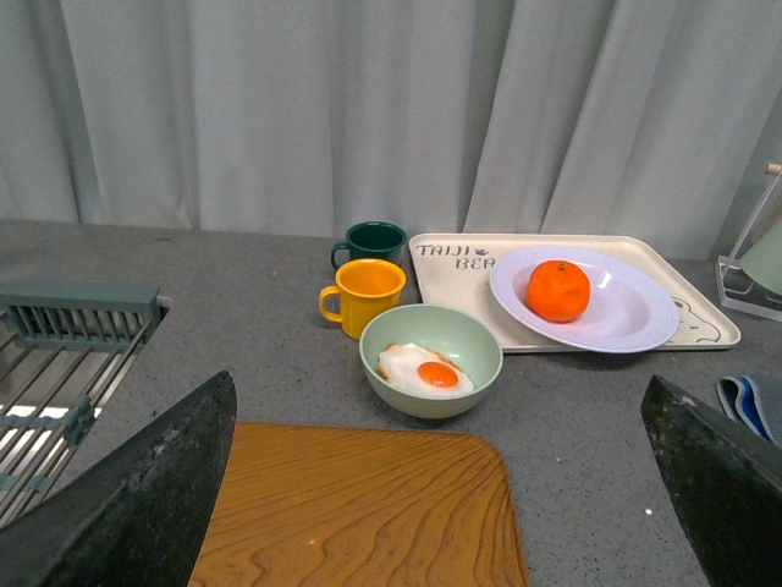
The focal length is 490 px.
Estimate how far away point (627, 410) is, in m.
0.48
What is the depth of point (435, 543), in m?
0.34
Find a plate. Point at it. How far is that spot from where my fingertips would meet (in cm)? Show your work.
Where the fingertips would meet: at (439, 389), depth ≈ 10.2 cm
Plate: at (631, 317), depth ≈ 60.9 cm
Forward = object depth - fingertip depth = 60.9 - 10.2 = 50.7 cm
Right of the fingertips ≈ 29.2 cm
Down from the fingertips ≈ 0.2 cm
Distance = √(forward² + right² + down²) = √(50.7² + 29.2² + 0.2²) = 58.5 cm
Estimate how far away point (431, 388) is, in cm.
45.3
